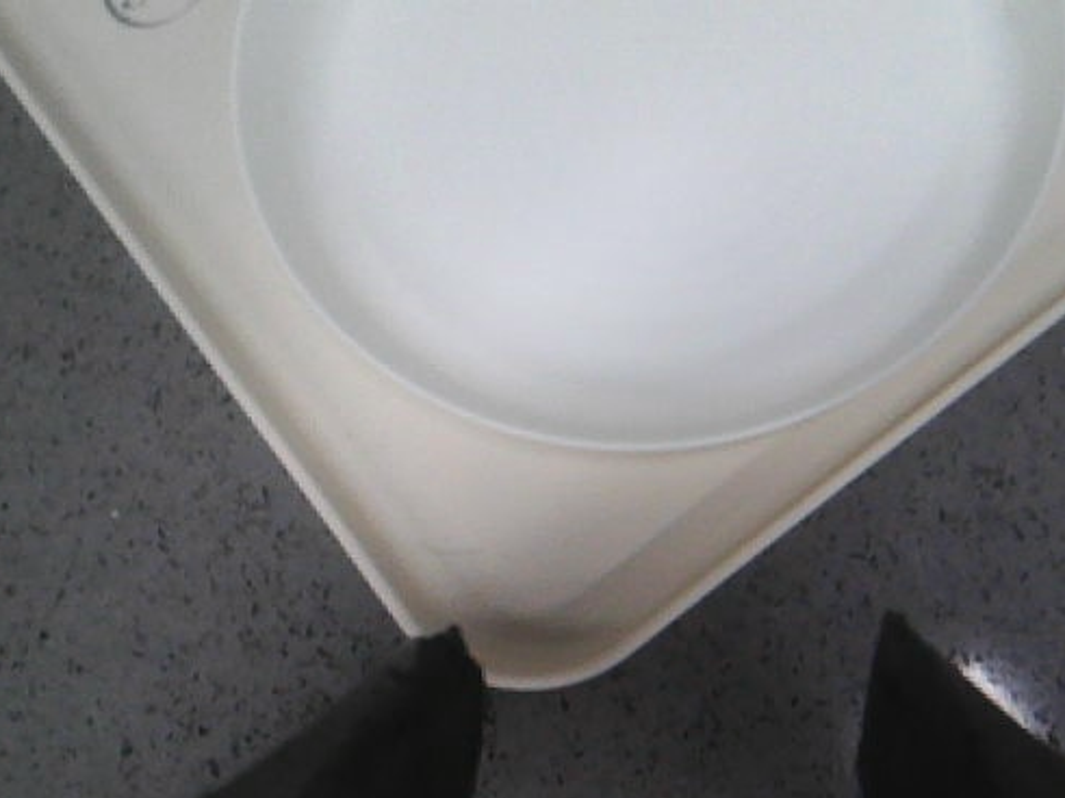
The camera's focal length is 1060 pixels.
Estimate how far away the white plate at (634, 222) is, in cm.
23.6
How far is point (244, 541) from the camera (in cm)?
24.2
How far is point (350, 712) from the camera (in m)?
0.099
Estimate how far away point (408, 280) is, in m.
0.249
